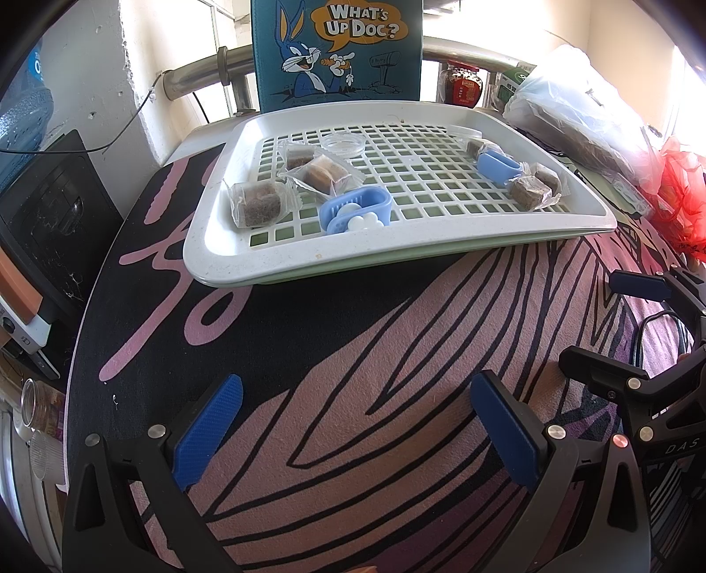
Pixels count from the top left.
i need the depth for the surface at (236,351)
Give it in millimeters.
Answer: 121 millimetres.
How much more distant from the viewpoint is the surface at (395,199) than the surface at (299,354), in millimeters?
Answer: 52 millimetres.
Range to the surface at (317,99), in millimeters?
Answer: 330 millimetres.
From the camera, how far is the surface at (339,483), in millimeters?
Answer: 87 millimetres.
